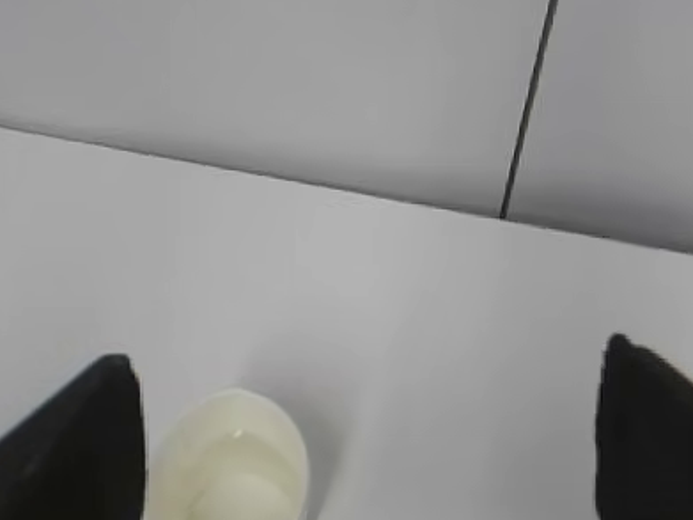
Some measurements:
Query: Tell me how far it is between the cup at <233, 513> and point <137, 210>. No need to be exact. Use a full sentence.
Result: The estimated distance from point <137, 210> to the cup at <233, 513> is 20 cm.
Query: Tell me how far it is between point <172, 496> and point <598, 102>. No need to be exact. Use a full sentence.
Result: The estimated distance from point <598, 102> to point <172, 496> is 28 cm.
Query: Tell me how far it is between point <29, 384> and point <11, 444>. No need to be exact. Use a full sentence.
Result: The estimated distance from point <11, 444> to point <29, 384> is 40 cm.
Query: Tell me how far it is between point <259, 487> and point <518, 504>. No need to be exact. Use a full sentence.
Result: The estimated distance from point <518, 504> to point <259, 487> is 13 cm.
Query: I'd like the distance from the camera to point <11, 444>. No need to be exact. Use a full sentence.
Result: Relative to the camera, point <11, 444> sits at a depth of 9 cm.
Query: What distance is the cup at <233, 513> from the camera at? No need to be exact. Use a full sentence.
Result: The distance between the lens and the cup at <233, 513> is 43 cm.
